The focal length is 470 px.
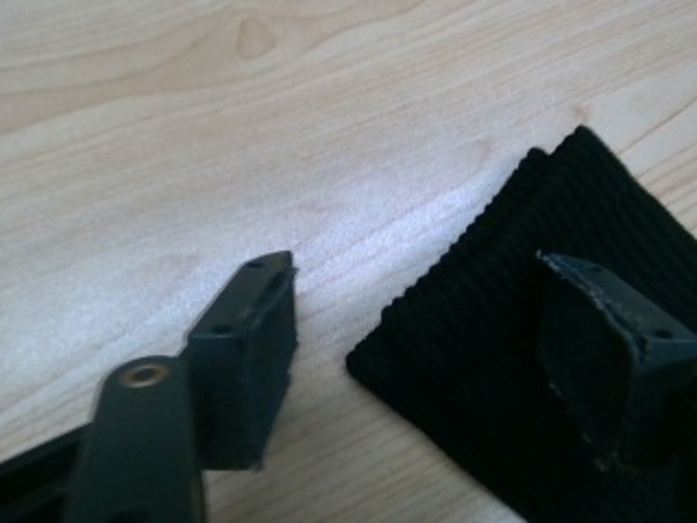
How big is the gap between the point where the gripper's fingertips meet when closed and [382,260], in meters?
0.011

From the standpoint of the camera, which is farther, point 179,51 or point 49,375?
point 179,51

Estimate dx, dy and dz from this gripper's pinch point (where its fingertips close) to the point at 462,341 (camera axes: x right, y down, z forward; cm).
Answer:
(0.7, 0.8, -2.3)

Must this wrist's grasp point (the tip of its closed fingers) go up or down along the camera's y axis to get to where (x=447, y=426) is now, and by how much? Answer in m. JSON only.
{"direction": "down", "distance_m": 0.023}

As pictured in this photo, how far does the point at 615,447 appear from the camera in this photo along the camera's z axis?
68mm

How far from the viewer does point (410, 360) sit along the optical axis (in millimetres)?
89

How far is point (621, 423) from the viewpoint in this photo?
0.066 meters

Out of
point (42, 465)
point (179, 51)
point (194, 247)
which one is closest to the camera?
point (42, 465)

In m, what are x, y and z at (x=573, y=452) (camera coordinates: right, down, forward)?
(0.042, 0.036, 0.086)

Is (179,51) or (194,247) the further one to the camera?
(179,51)

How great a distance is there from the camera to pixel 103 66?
13.1 centimetres

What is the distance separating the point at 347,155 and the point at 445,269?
4.6cm

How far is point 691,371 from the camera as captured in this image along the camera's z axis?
64 millimetres

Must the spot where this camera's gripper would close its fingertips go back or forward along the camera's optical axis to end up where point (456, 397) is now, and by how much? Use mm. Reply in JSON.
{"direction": "back", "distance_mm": 25}

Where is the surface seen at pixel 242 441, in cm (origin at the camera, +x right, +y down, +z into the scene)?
(-1.5, 2.6, 7.0)

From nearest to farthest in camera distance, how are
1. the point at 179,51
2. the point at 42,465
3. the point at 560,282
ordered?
the point at 42,465, the point at 560,282, the point at 179,51

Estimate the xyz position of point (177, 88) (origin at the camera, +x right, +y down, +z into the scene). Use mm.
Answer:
(-46, -47, 130)

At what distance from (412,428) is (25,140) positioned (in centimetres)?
11.7

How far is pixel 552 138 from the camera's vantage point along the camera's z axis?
0.131 metres

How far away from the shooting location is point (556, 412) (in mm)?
88

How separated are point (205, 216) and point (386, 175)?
4.7 centimetres

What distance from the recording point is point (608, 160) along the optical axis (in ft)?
0.337

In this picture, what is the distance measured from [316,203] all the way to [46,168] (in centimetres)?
6.7

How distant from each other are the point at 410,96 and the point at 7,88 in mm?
107

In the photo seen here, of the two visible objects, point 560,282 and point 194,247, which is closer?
point 560,282

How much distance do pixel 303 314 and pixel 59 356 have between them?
53 mm

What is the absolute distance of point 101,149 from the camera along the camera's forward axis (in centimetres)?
12.2
